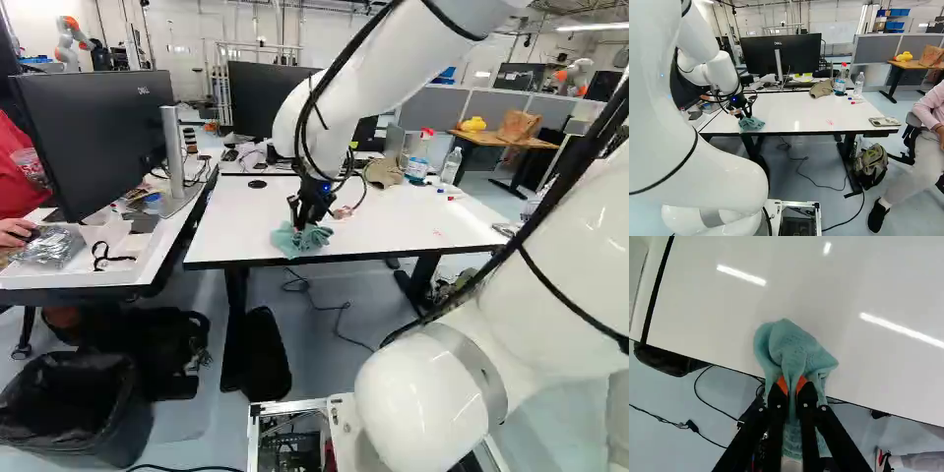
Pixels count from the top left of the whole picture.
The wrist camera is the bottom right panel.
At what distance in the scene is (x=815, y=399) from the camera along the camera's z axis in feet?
0.439

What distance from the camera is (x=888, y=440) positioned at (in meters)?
1.038

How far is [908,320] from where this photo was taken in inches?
9.14

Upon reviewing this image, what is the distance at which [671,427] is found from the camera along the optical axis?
1043 millimetres

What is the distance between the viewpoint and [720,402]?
1020mm

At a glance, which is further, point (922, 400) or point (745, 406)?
point (745, 406)

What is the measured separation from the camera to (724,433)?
1.051 meters

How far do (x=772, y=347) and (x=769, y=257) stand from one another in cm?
18.2

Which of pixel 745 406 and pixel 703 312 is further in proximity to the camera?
pixel 745 406

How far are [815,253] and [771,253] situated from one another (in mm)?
84

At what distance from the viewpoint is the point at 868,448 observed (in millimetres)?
1047

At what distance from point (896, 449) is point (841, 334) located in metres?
1.494

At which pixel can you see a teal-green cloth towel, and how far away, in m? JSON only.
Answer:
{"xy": [796, 351], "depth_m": 0.178}

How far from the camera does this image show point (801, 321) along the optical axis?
0.757ft

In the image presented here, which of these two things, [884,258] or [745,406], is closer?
[884,258]

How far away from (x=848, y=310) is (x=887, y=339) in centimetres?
9.9

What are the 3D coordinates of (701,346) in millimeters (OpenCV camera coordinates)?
(-178, -23, 231)

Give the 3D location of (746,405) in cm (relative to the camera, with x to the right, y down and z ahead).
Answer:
(-38.9, 41.0, 102.5)
